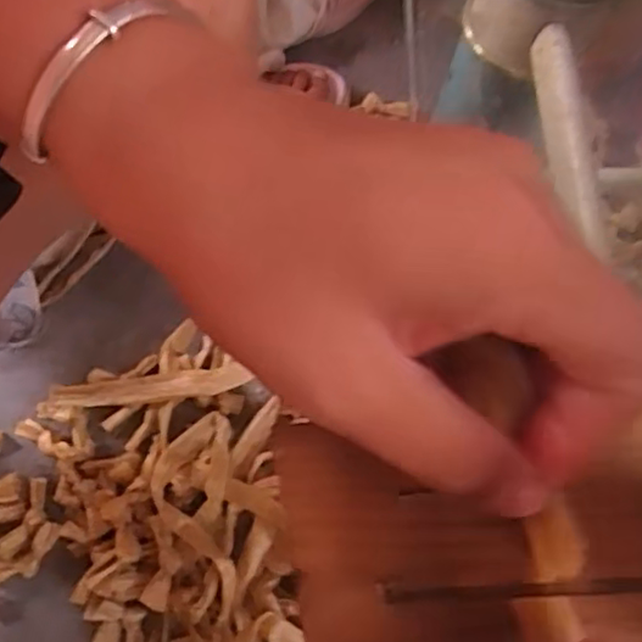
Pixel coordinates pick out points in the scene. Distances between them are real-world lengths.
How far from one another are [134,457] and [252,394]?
0.386 ft

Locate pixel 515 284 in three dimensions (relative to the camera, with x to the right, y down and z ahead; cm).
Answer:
(3.7, -0.7, 13.6)

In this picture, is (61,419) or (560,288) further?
(61,419)

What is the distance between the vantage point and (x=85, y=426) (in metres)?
0.646

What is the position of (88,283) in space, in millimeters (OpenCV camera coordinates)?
(-221, -37, 682)

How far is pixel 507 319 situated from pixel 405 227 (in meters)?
0.028

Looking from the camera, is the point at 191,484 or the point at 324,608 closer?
the point at 324,608

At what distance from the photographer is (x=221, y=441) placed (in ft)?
2.096

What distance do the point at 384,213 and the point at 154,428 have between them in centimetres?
55.0

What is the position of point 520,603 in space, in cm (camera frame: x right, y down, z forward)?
(4.7, 6.6, 17.5)

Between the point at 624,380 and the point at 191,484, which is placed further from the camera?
the point at 191,484

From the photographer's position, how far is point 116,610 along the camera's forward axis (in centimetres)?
60.1

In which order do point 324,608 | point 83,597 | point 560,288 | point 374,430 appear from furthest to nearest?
point 83,597 > point 324,608 > point 374,430 > point 560,288

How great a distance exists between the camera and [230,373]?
25.12 inches

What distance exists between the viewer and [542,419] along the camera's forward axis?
0.165 metres

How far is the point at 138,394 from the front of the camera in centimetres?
64.4

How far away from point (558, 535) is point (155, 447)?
0.506 m

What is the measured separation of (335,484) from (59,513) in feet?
1.649

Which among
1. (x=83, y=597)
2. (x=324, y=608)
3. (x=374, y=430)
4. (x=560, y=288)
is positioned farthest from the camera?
(x=83, y=597)

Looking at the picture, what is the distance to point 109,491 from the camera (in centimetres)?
61.9

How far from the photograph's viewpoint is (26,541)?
2.017ft

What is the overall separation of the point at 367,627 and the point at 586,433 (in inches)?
2.74

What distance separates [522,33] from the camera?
0.405 meters
